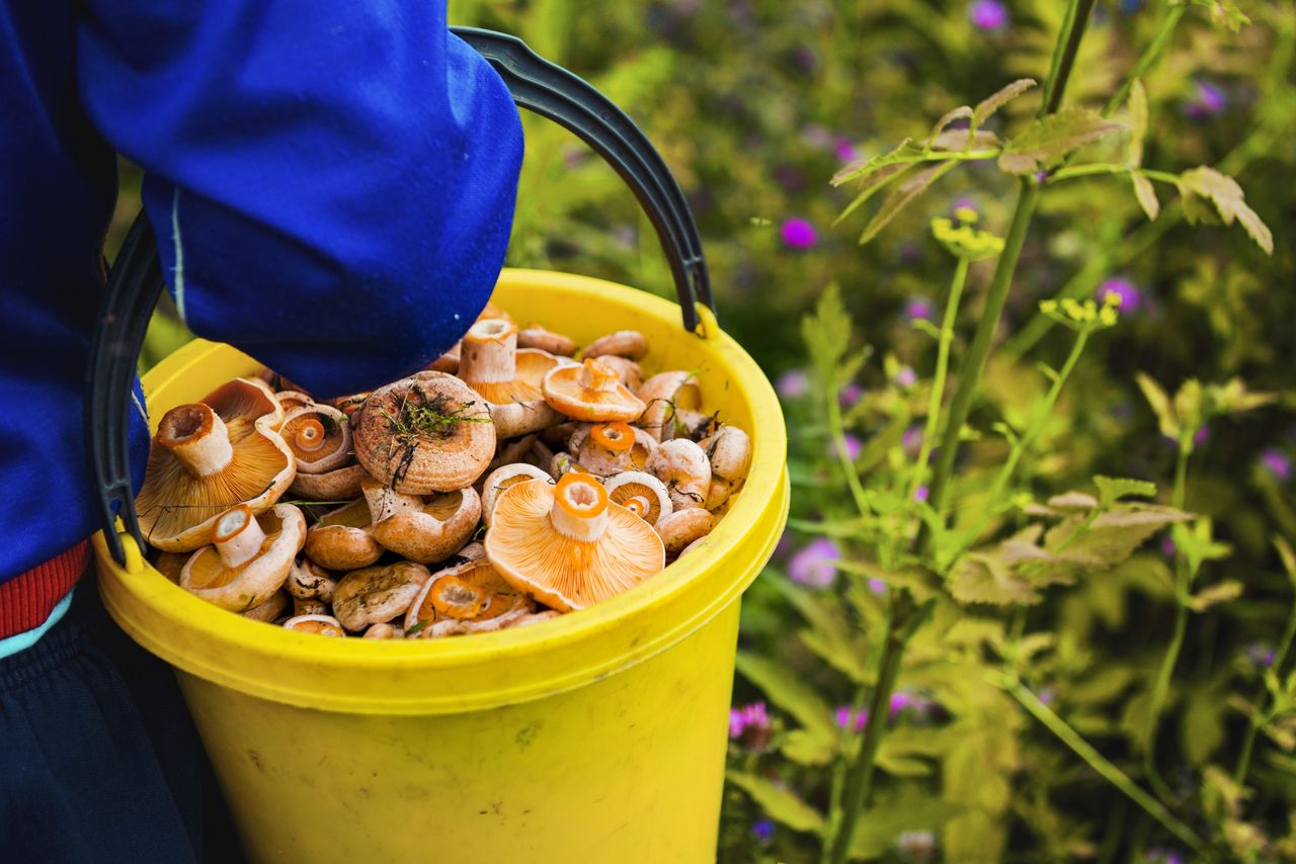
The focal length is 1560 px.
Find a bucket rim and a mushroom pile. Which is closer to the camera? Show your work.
Bucket rim: at (477, 652), depth ≈ 57.2 cm
Mushroom pile: at (442, 489), depth ≈ 65.9 cm
Depths: 57.2 < 65.9
Closer to the camera: bucket rim
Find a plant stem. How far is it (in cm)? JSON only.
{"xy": [1177, 632], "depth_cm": 90.7}
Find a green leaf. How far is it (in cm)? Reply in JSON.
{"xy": [1055, 139], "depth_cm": 63.3}
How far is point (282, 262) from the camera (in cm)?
54.8
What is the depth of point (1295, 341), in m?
1.119
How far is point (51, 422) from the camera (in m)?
0.613
